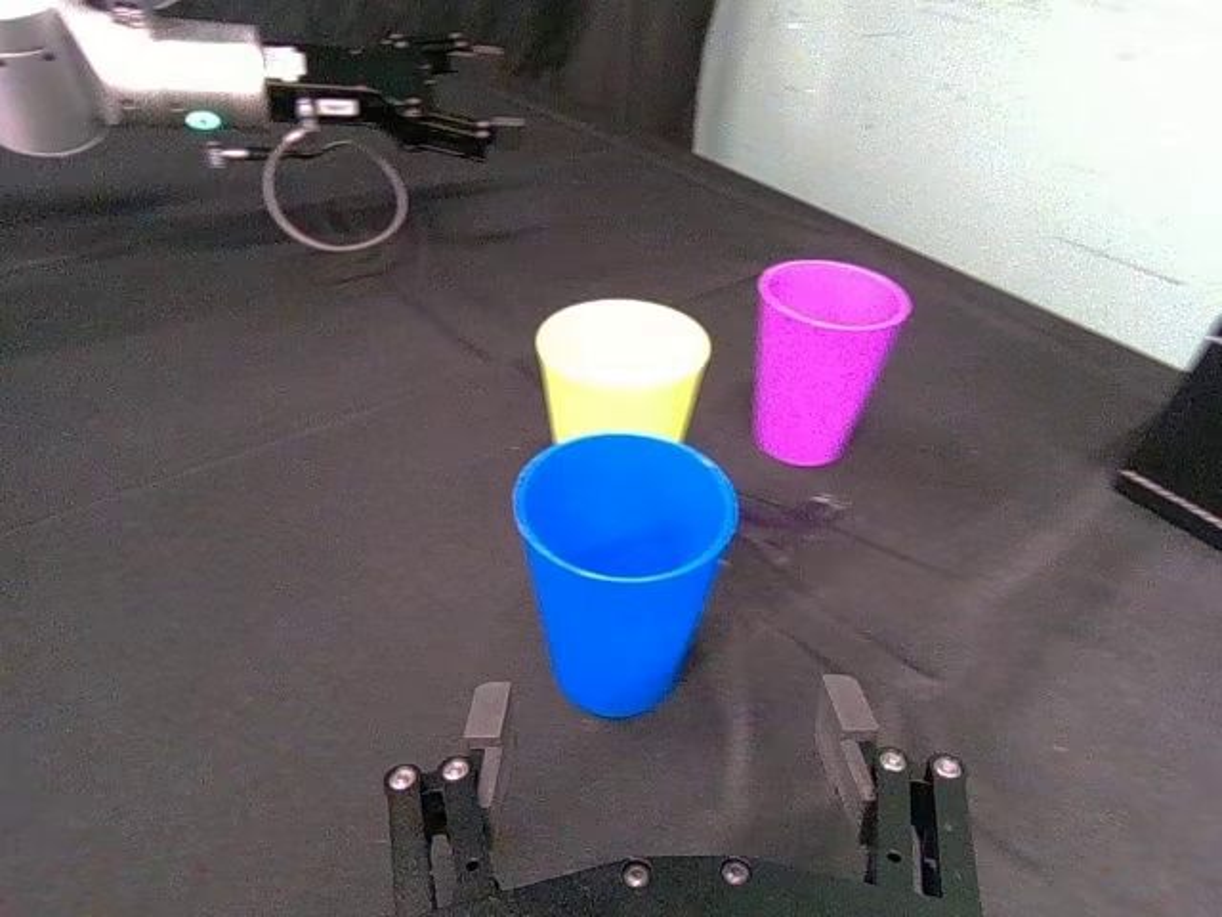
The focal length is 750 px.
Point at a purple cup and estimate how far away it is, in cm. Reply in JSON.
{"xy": [854, 304], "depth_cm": 35.3}
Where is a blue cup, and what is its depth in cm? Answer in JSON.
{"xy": [625, 516], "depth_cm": 26.0}
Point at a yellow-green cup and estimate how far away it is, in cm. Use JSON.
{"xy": [655, 358], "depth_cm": 30.4}
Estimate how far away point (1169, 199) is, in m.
0.640
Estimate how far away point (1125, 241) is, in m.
0.678
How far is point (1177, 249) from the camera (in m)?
0.648
